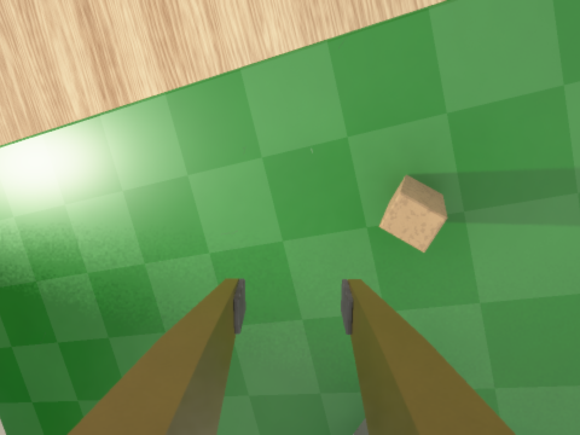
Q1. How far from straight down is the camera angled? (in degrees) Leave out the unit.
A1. 22

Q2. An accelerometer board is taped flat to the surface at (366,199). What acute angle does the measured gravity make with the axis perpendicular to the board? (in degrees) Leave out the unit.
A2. 0

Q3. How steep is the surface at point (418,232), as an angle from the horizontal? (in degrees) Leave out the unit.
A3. 0

